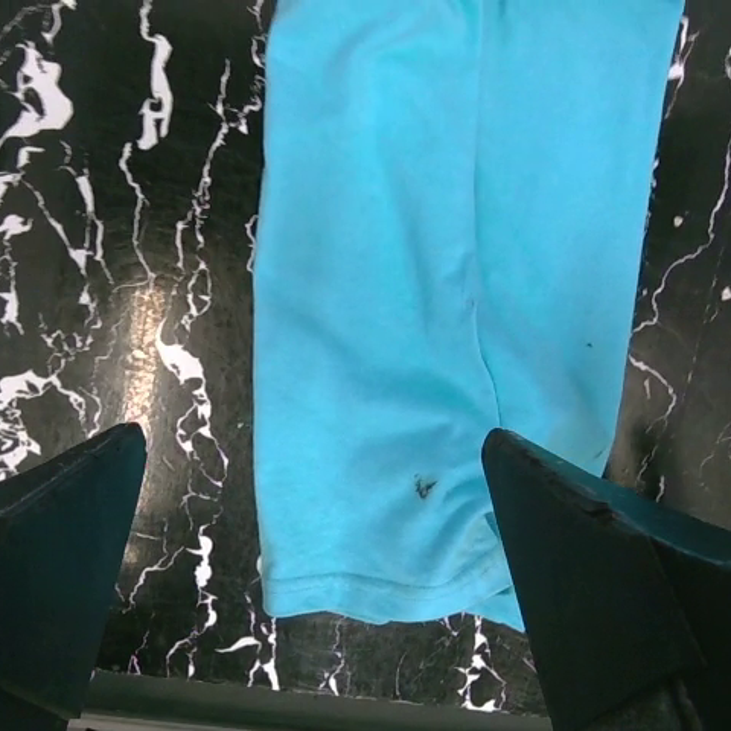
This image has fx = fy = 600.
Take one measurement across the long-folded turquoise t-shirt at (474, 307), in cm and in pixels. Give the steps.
Real span ≈ 19.5 cm
Edges: (254, 295), (631, 317)
Span in the image = sqrt((631 - 254)^2 + (317 - 295)^2) = 378 px
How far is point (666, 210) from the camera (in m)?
0.306
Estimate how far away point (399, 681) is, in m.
0.334
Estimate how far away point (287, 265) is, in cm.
28.9
